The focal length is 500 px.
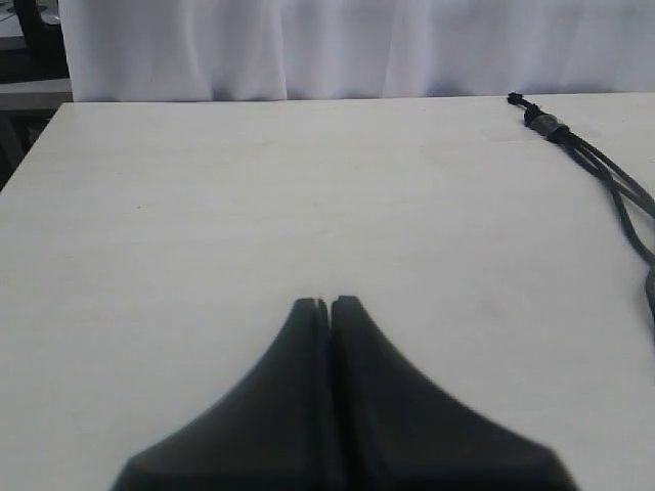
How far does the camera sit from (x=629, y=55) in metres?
0.682

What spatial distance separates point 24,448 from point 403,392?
0.910 feet

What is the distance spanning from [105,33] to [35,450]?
0.475m

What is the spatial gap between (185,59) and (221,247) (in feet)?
1.003

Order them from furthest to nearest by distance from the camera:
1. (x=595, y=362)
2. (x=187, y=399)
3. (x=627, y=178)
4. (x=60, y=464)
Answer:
(x=627, y=178), (x=595, y=362), (x=187, y=399), (x=60, y=464)

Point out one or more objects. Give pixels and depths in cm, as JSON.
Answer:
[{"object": "knot", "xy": [547, 128], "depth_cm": 58.5}]

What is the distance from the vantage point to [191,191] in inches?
18.82

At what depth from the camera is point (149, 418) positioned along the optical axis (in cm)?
28.6

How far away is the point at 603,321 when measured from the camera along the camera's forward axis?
0.357 metres

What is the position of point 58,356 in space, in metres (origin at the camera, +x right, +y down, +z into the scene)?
(-0.168, 0.084, 0.320)

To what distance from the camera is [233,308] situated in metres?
0.357

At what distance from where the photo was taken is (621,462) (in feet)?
0.895

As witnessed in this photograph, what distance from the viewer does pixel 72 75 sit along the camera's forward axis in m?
0.612

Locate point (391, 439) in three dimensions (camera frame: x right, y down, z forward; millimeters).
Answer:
(8, 26, 60)

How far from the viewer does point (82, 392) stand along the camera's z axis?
29.9 centimetres

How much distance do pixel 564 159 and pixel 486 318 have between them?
0.916ft

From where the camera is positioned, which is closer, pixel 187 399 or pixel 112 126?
pixel 187 399

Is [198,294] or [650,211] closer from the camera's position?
[198,294]
